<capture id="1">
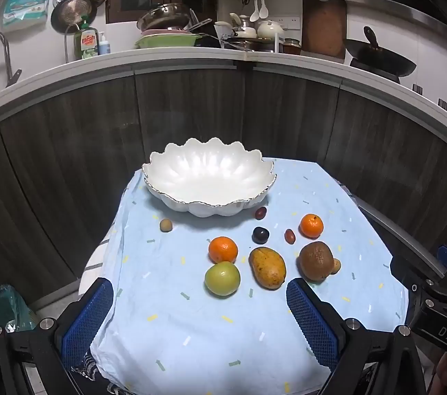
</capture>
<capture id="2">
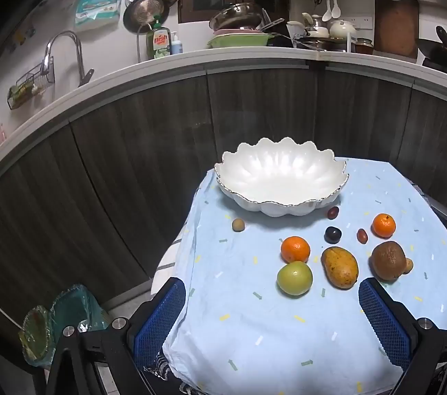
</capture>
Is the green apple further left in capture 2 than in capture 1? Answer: No.
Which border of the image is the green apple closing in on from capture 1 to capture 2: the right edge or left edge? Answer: Right edge.
